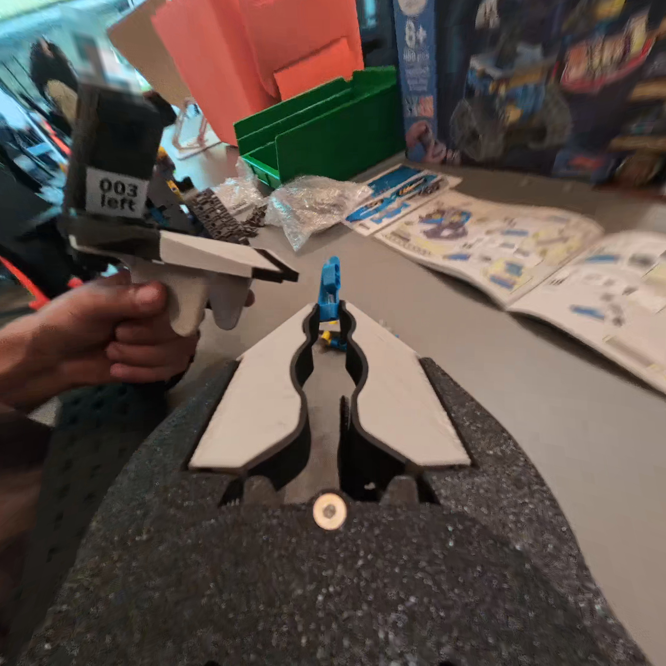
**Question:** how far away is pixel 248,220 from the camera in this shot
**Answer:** 17.7 in.

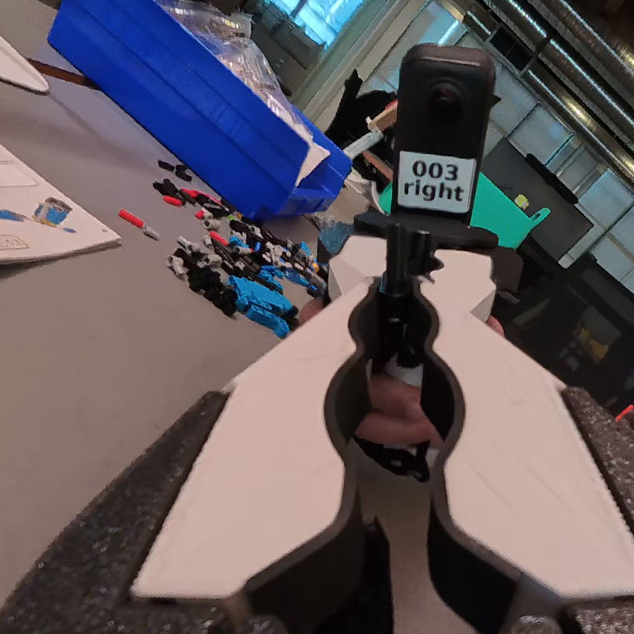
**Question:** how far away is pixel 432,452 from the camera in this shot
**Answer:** 10.9 in.

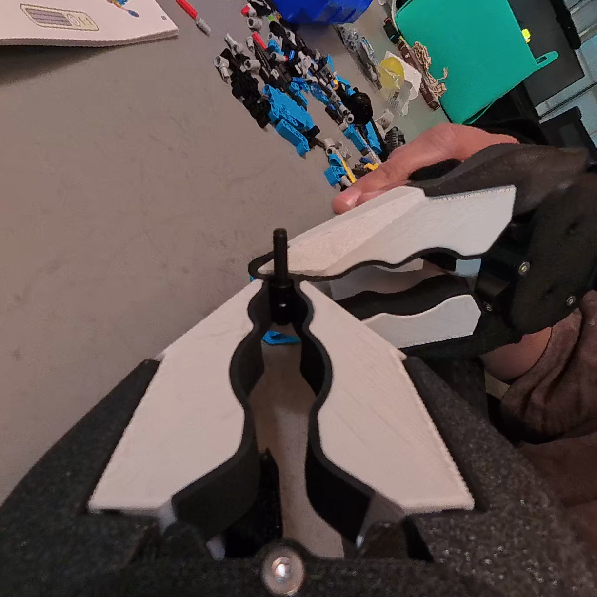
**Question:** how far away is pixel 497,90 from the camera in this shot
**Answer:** 49.0 in.

